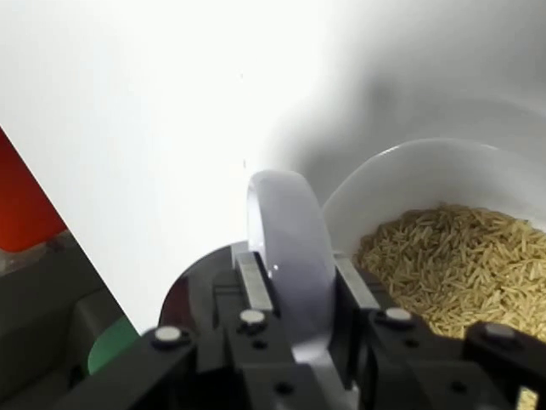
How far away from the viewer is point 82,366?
178.1 cm

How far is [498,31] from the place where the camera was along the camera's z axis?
0.899 ft

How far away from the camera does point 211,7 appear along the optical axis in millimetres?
386

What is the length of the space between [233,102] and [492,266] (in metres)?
0.195

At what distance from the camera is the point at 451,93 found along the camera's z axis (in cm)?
29.8

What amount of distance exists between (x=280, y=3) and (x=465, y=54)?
0.370 ft

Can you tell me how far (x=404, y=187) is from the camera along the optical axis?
0.306 meters

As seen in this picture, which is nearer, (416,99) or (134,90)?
(416,99)

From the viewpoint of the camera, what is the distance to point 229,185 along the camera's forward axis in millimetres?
435

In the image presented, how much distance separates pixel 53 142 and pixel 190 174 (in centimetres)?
24.1

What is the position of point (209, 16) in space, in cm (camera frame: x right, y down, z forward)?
(-4.3, -12.5, 39.0)

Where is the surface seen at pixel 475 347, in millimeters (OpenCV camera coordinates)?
(40, 29, 125)

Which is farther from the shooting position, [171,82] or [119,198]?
[119,198]

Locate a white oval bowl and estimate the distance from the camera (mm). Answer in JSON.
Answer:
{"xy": [458, 173], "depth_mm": 286}

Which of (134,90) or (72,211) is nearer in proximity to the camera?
(134,90)

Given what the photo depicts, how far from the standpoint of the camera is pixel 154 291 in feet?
1.871

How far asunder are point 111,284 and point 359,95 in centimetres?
40.9

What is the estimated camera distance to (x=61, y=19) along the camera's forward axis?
1.709ft
